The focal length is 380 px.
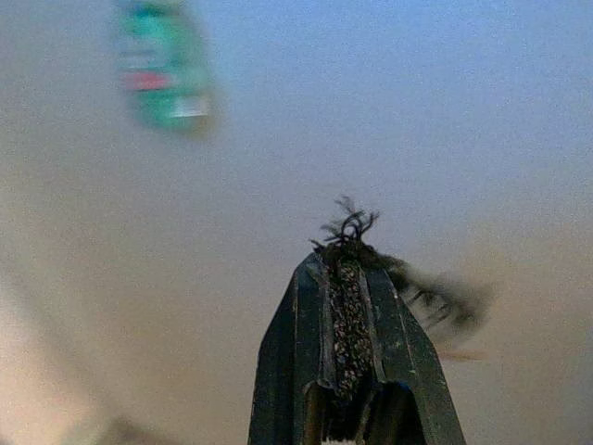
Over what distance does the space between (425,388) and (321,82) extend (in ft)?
0.802

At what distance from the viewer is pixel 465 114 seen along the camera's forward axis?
242 mm

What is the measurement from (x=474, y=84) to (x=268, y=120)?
0.513ft

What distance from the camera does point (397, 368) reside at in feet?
0.229

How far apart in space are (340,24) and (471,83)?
93 millimetres

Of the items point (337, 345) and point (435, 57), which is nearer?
point (337, 345)

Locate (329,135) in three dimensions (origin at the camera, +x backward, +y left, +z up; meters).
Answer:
(-0.293, -0.024, 0.063)

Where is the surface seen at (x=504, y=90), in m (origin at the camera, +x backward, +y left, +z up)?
(-0.225, -0.124, 0.076)

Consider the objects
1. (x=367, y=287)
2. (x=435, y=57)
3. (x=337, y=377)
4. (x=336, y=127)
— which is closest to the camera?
(x=337, y=377)

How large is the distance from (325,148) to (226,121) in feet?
0.314

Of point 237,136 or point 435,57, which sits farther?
point 237,136

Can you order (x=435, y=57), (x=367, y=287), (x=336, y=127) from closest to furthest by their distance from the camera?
(x=367, y=287), (x=435, y=57), (x=336, y=127)

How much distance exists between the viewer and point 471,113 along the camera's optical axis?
0.789ft

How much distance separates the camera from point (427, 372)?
0.232 ft

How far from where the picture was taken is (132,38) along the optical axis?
332mm

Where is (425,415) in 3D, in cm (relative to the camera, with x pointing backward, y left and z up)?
(-6.3, -2.2, -3.4)

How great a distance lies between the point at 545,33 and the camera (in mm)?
202

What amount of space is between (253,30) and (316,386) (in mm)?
273

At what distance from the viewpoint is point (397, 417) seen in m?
0.069

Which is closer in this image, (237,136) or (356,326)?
(356,326)

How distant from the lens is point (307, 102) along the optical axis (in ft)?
0.943

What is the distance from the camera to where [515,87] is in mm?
222
